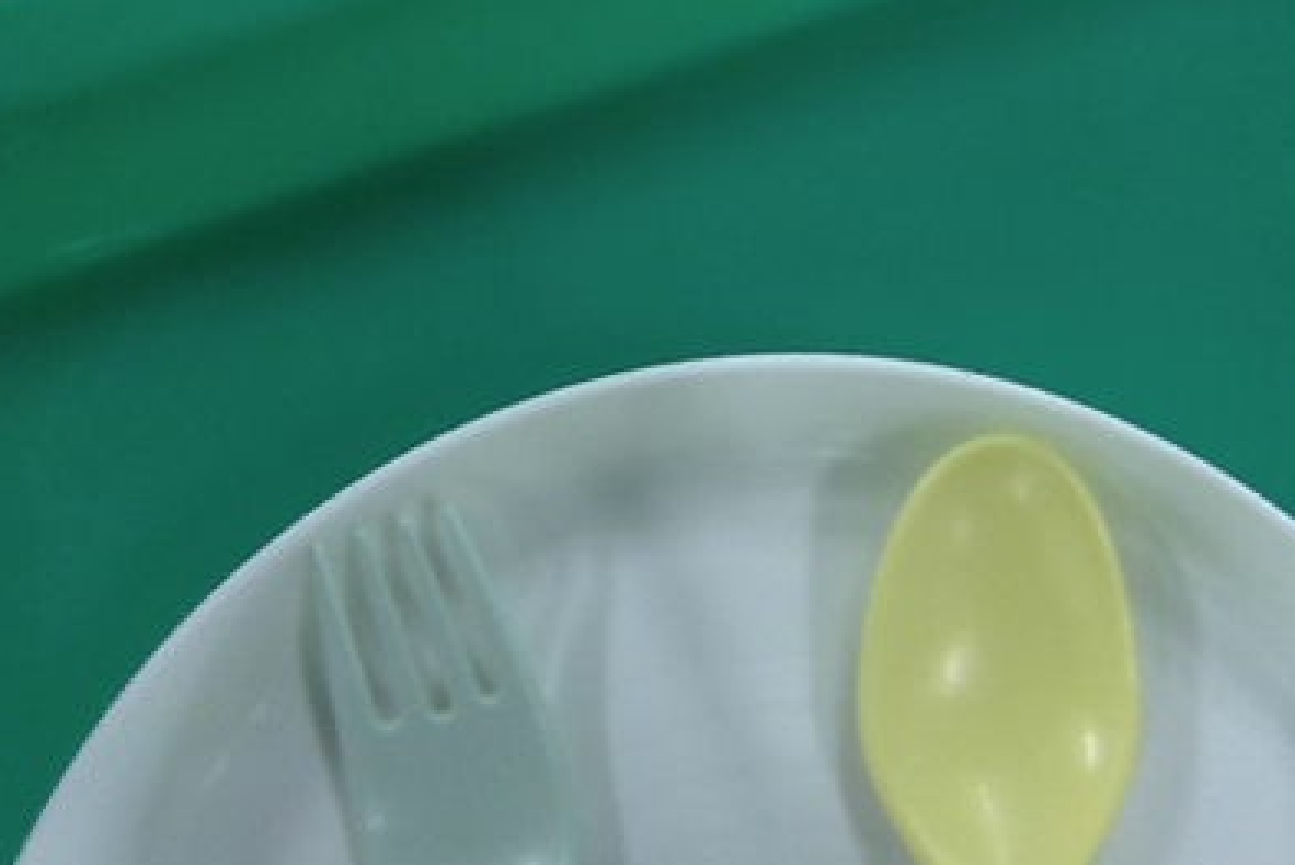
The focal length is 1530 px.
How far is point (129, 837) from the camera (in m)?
0.177
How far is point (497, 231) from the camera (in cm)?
19.8
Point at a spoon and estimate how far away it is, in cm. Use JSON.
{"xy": [1000, 646], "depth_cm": 18.1}
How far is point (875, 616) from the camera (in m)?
0.183
